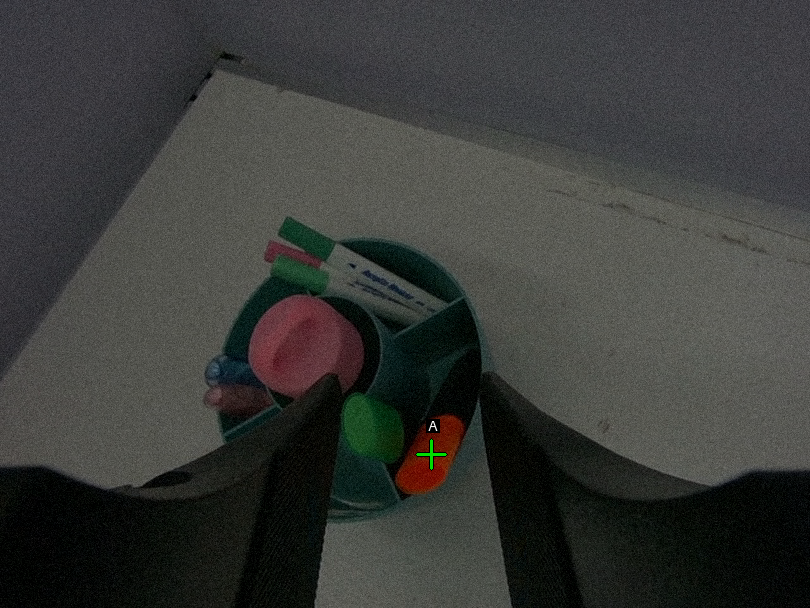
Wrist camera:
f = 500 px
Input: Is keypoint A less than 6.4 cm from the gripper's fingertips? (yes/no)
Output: no
